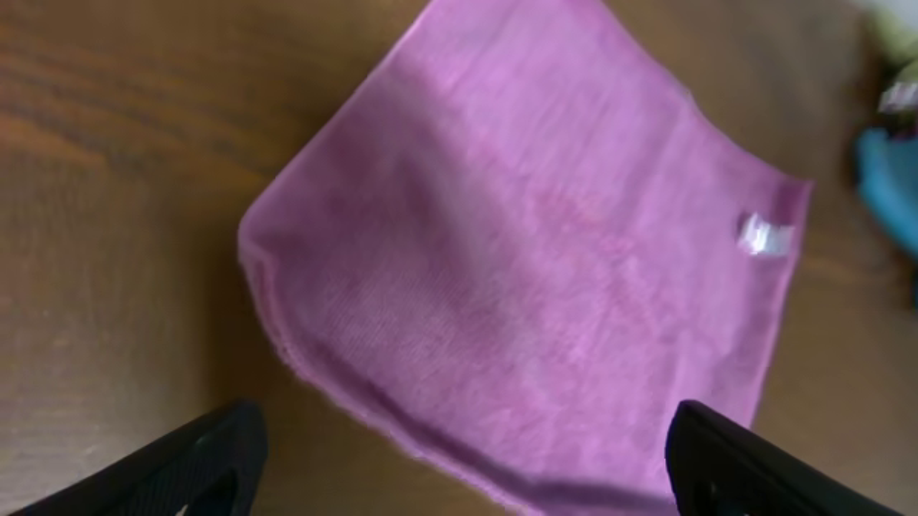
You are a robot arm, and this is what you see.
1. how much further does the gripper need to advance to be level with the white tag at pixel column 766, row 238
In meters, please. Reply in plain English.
The along-axis distance from the fingertips to the white tag at pixel column 766, row 238 works out to 0.264 m.
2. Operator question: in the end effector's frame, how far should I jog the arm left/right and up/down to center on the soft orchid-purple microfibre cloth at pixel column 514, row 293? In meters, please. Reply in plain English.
The alignment correction needed for the soft orchid-purple microfibre cloth at pixel column 514, row 293 in the gripper's own frame is 0.027 m to the right and 0.052 m down.
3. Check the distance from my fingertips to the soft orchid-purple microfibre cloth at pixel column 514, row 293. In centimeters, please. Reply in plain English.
Right now, the soft orchid-purple microfibre cloth at pixel column 514, row 293 is 15.3 cm from the gripper tips.
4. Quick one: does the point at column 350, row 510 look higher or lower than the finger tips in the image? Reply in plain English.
The point at column 350, row 510 is lower in the image.
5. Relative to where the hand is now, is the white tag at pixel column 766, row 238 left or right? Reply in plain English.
The side of the gripper that the white tag at pixel column 766, row 238 is on is the right.
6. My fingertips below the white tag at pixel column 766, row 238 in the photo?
Yes.
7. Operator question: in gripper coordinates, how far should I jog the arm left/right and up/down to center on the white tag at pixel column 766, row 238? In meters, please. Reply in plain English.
To line the gripper up with the white tag at pixel column 766, row 238 in its own frame, it should move 0.239 m to the right and 0.074 m down.
